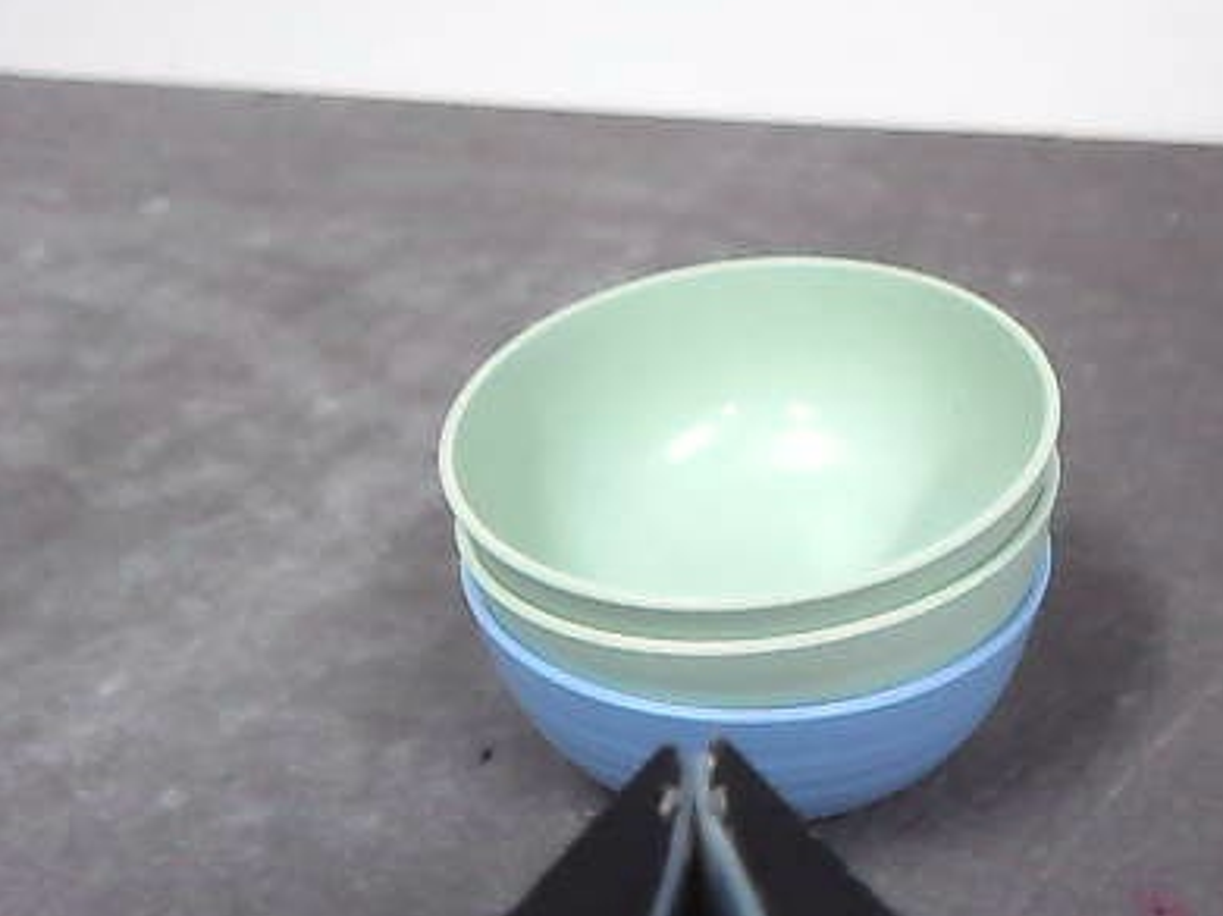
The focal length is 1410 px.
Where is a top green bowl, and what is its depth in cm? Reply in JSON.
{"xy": [738, 450], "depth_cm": 38.3}
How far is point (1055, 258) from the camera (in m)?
0.591
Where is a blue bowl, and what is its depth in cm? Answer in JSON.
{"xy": [835, 757], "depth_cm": 28.4}
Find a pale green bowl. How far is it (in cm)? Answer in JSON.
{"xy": [876, 654], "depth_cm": 27.2}
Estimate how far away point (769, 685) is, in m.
0.272
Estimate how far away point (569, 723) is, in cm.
29.2
